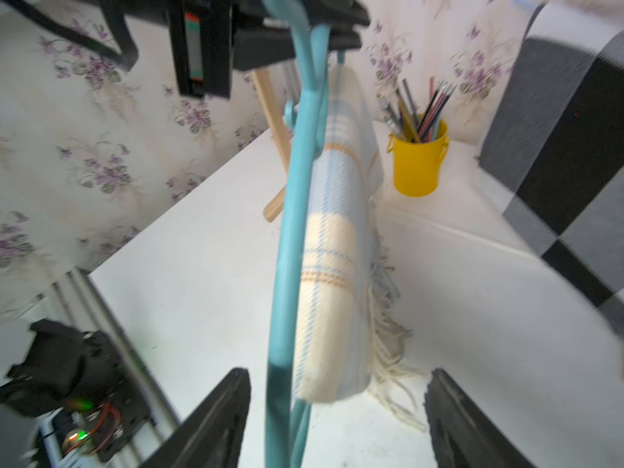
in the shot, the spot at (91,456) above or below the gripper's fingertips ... below
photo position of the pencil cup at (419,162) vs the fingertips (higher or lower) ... higher
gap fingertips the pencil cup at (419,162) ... 0.437 m
